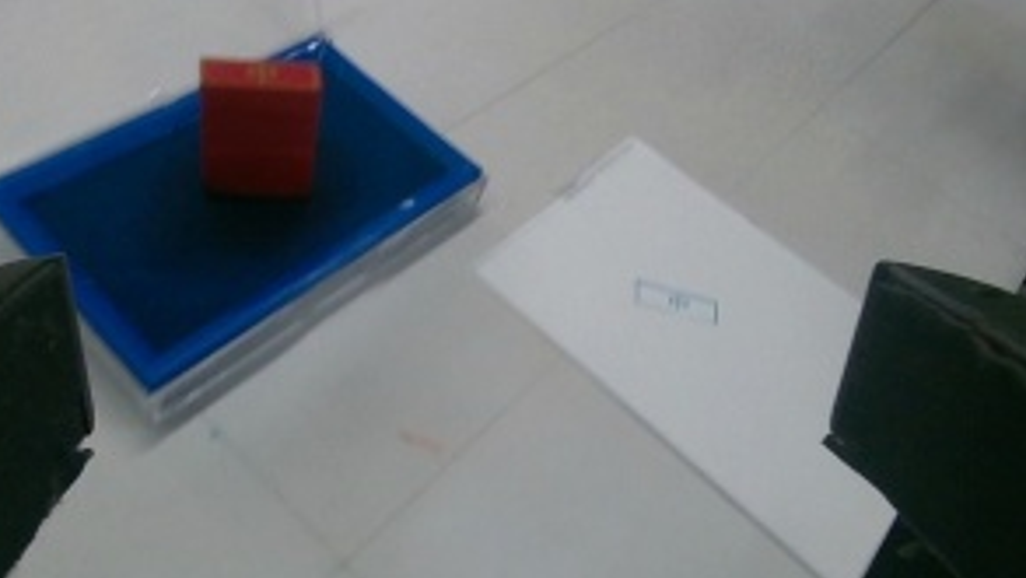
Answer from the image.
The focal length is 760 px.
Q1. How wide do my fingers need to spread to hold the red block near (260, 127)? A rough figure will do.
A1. 3 centimeters wide.

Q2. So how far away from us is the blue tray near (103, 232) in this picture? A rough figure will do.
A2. I'd estimate 22 centimeters.

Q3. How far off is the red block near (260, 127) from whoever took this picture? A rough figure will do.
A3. 21 centimeters or so.

